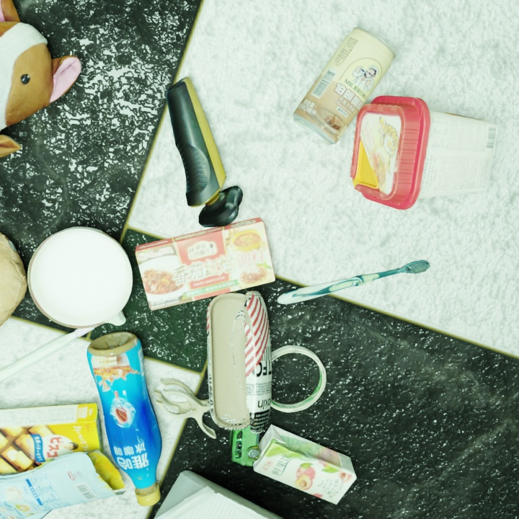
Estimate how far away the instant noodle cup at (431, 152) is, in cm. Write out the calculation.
Edge pixels: (352, 152), (494, 152)
Actual span ≈ 15.5 cm
Span in the image = 494 - 352 = 142 px
Focal length ≈ 660 px
Depth = focal length × actual span / span in the image = 660 × 15.5 / 142 = 72.0 cm
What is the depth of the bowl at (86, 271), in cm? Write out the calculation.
Edge pixels: (27, 279), (133, 279)
Actual span ≈ 11.9 cm
Span in the image = 133 - 27 = 106 px
Depth = focal length × actual span / span in the image = 660 × 11.9 / 106 = 74.1 cm
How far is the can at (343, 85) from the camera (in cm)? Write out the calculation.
Edge pixels: (376, 37), (312, 130)
Actual span ≈ 12.3 cm
Span in the image = √((376 - 312)² + (130 - 37)²) = 113 px
Depth = focal length × actual span / span in the image = 660 × 12.3 / 113 = 71.8 cm
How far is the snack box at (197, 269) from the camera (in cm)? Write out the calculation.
Edge pixels: (141, 279), (270, 249)
Actual span ≈ 15.5 cm
Span in the image = √((270 - 141)² + (279 - 249)²) = 132 px
Depth = focal length × actual span / span in the image = 660 × 15.5 / 132 = 77.5 cm
